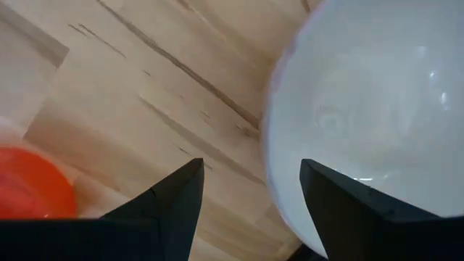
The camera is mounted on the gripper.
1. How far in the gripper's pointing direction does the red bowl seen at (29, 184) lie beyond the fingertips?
In the pointing direction, the distance still to close between the jaws and the red bowl seen at (29, 184) is 6.8 centimeters.
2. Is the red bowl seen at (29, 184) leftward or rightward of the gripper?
To grasp the red bowl seen at (29, 184), the jaws have to slide left.
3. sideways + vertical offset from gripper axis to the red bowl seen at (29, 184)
To line the gripper up with the red bowl seen at (29, 184) in its own frame, it should move 17.5 centimeters left and 5.4 centimeters down.
